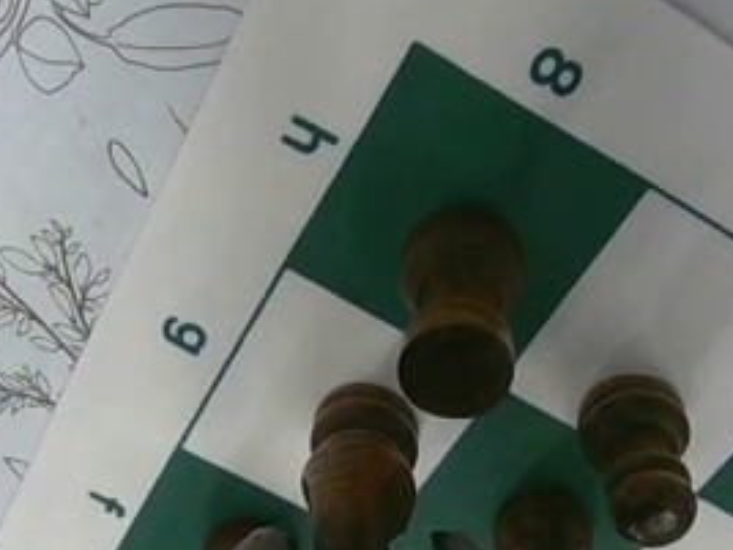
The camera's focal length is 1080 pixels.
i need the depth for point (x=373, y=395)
Around 16.2 centimeters.

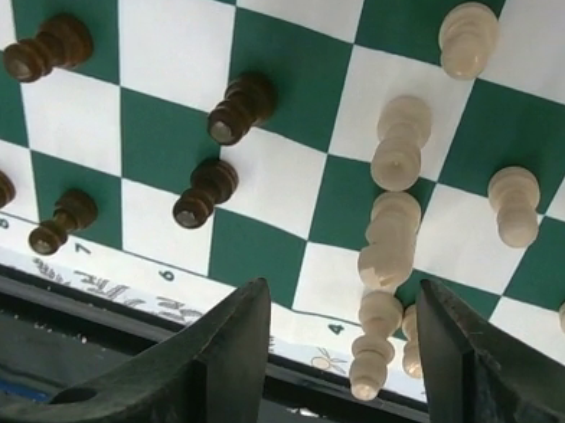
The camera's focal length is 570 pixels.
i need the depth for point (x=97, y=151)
Around 21.4 centimeters.

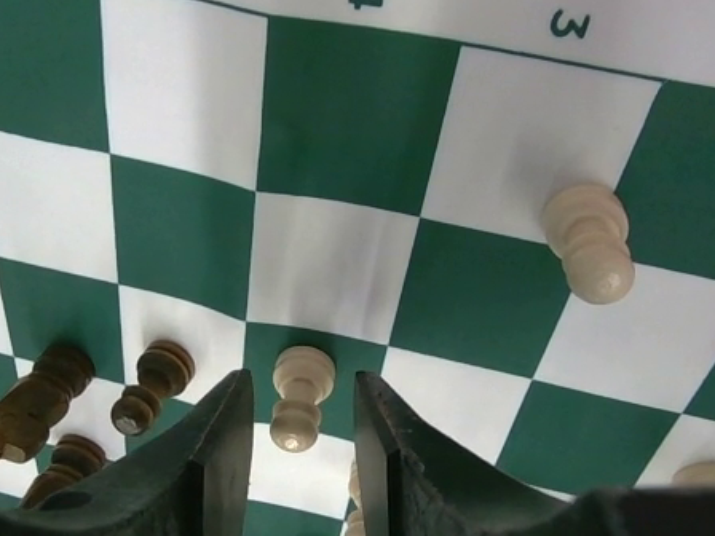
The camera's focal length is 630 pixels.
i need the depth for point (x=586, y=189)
Around 13.2 centimeters.

